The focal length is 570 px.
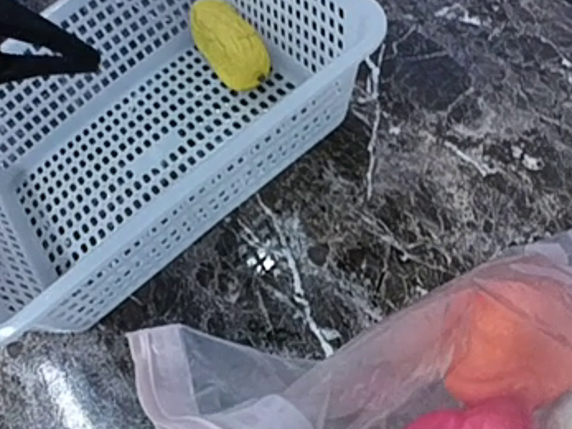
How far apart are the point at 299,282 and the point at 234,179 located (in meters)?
0.085

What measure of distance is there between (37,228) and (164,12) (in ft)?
0.761

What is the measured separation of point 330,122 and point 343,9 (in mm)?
85

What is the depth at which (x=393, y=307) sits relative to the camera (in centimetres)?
36.7

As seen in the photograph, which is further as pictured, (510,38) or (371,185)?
(510,38)

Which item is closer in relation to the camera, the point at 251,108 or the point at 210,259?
the point at 210,259

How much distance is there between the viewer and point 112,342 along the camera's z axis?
1.315 feet

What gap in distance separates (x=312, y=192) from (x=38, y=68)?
0.217m

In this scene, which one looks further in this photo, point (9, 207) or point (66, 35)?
point (9, 207)

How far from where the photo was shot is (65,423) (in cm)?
37.6

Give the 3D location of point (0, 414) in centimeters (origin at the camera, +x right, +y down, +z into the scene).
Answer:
(-22.5, 15.9, 39.0)

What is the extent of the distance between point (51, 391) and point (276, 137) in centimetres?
25.3

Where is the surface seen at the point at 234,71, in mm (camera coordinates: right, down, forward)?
(-42, -116, 450)

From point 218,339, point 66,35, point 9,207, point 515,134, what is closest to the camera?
point 66,35

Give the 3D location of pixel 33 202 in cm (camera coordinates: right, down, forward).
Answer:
(-23.0, -1.0, 48.1)

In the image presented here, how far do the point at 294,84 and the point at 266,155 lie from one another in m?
0.120

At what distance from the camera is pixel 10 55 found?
0.291 m

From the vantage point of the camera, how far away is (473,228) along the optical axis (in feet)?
1.244

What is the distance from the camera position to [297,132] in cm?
38.7

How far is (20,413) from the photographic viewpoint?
387mm

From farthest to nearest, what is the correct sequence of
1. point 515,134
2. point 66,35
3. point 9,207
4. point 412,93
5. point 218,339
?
point 9,207 → point 412,93 → point 515,134 → point 218,339 → point 66,35

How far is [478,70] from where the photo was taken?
0.442m

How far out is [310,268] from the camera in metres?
0.394
